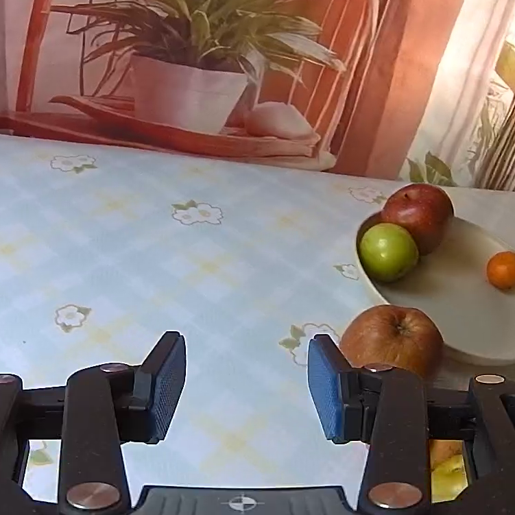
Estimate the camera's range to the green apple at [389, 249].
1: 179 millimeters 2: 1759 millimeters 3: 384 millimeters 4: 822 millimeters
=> 3
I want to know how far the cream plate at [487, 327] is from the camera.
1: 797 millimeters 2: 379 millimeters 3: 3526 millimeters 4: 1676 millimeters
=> 2
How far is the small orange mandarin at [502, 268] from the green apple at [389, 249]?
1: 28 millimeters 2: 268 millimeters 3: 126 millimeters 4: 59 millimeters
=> 3
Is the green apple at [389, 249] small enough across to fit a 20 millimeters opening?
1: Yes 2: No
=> 2
